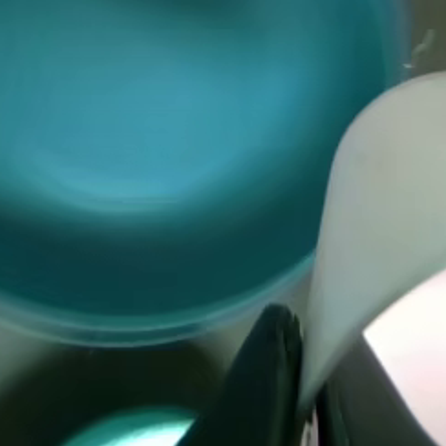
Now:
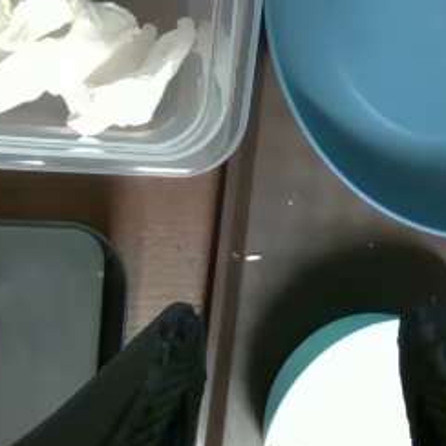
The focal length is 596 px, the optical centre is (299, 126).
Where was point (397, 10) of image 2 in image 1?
[75, 64]
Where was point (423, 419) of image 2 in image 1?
on the gripper
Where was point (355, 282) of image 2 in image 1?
[81, 398]
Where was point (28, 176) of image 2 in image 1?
out of view
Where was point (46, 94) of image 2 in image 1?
out of view
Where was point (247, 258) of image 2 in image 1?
out of view
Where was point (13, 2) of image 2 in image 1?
out of view
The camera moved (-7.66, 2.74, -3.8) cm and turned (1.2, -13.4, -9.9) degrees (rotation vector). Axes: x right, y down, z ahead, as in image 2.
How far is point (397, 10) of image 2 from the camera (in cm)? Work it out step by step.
Same point in image 1: (75, 64)
Lens distortion: small
With the camera's turn undone = (75, 64) rotated by (-1.2, 13.4, 9.9) degrees = (235, 56)
Disparity in x = 235 - 397 = -162 px
Pixels from centre = 235 - 299 = -64 px
Depth = (focal length * move right - pixels from centre * move ahead) / disparity = (596 * (-7.66) - (-64) * (-3.8)) / (-162) = (-4565.36 - 243.2) / (-162) = -4808.56 / (-162) = 29.7 cm
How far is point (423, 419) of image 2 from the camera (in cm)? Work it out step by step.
Same point in image 1: it moves with the camera, so can't triangulate
Depth ~ 8.4 cm
